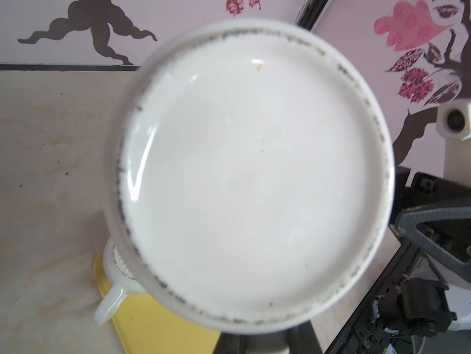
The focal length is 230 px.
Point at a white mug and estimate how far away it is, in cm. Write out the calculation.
Pixel: (249, 166)
Endpoints: (105, 166), (393, 187)
Span in pixels = √((393 − 105)² + (187 − 166)²) = 289 px
Actual span ≈ 7.4 cm
Depth = focal length × actual span ÷ span in pixels = 230 × 7.4 ÷ 289 = 5.9 cm
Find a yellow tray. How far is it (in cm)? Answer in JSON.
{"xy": [169, 346], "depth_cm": 32.4}
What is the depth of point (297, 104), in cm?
6.1
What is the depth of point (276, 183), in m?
0.061
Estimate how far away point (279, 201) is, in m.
0.062
